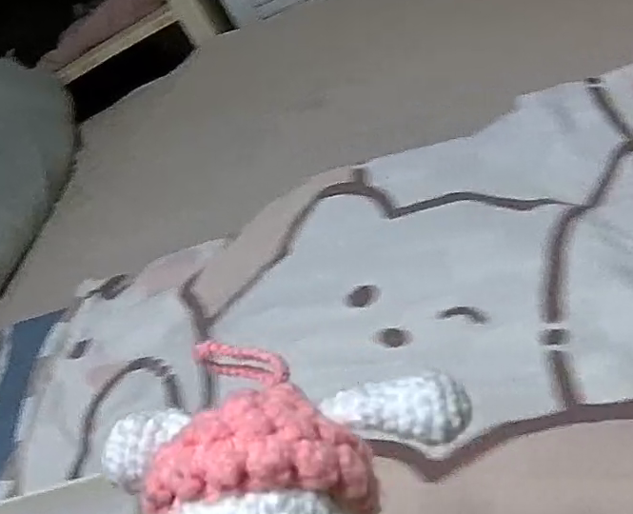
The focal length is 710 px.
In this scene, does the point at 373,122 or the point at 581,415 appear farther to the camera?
the point at 373,122

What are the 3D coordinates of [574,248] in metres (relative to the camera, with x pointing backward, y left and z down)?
(-0.393, -0.148, -0.010)

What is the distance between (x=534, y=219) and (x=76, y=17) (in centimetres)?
104.0

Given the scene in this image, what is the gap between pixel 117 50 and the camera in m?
1.106

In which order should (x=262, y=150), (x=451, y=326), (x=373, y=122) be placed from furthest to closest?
1. (x=262, y=150)
2. (x=373, y=122)
3. (x=451, y=326)

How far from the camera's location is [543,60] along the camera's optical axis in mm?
607

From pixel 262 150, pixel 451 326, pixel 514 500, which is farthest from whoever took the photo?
pixel 262 150

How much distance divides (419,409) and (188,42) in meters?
1.113

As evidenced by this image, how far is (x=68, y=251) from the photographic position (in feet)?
2.554

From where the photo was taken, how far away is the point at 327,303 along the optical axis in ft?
1.505

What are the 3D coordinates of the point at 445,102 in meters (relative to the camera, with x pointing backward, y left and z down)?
(-0.626, -0.115, -0.142)

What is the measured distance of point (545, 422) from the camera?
32.1 cm

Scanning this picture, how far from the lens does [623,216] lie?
1.314ft

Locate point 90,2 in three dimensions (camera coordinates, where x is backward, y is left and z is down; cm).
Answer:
(-119.4, 39.2, -48.1)

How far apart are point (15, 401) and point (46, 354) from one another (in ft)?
0.192

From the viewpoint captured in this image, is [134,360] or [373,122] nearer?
[134,360]

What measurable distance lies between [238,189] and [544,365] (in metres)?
0.396

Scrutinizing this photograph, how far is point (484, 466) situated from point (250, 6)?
94.6 cm

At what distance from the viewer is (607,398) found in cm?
31.5

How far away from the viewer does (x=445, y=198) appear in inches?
19.54

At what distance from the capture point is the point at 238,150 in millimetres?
751

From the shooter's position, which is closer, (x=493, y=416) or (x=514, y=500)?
(x=514, y=500)

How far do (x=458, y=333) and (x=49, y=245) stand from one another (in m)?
0.593
